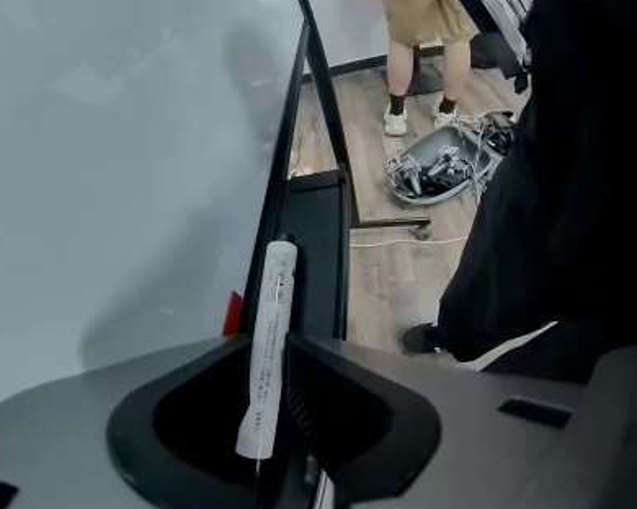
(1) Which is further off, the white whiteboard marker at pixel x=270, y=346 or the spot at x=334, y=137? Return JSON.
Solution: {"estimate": "spot at x=334, y=137"}
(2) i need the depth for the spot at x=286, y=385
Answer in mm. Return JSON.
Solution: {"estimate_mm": 112}
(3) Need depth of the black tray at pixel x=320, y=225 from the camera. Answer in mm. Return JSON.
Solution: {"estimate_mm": 141}
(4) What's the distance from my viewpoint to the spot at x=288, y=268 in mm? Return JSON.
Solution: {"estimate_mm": 122}
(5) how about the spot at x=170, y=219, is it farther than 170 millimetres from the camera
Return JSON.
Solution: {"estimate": false}
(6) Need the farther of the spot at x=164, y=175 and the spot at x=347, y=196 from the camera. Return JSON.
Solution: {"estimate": "spot at x=347, y=196"}
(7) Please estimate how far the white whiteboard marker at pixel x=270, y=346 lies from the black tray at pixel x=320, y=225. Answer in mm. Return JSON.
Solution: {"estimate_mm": 70}
